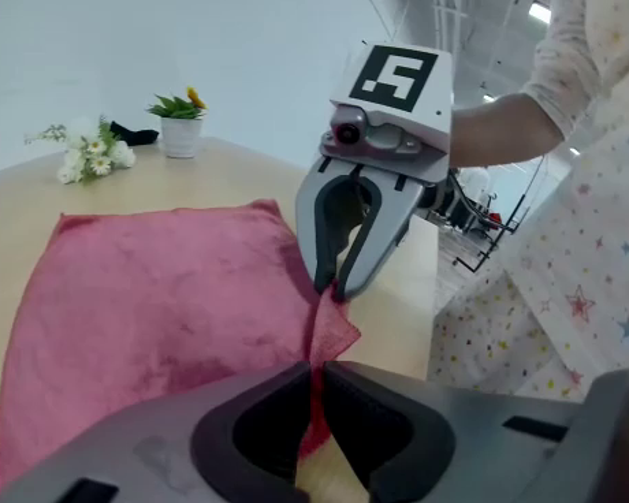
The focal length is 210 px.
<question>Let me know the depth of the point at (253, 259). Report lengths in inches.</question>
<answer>It's roughly 7.2 in from the lens.</answer>
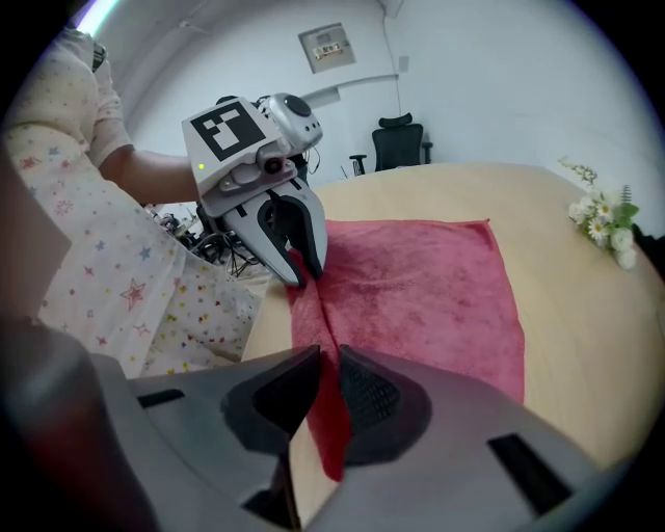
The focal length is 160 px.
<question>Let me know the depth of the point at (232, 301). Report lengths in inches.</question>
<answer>It's roughly 7.1 in from the lens.</answer>
